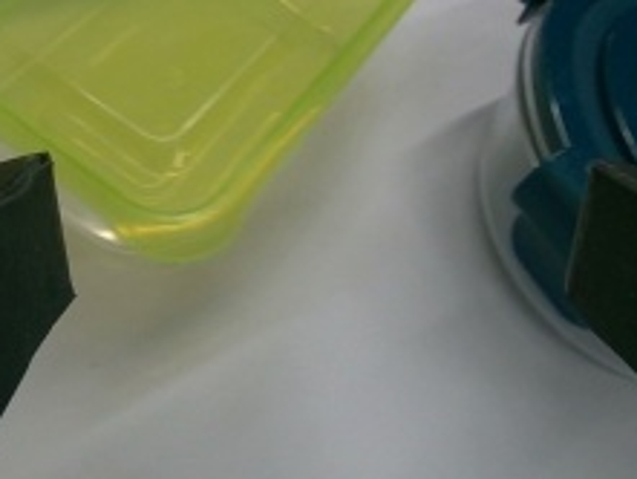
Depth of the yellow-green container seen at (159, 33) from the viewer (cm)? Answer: 16.9
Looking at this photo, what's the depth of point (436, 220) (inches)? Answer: 8.9
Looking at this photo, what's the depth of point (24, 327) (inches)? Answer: 3.4
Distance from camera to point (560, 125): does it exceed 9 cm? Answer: yes
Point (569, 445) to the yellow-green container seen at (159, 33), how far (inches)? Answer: 6.9
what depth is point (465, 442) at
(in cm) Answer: 19.3
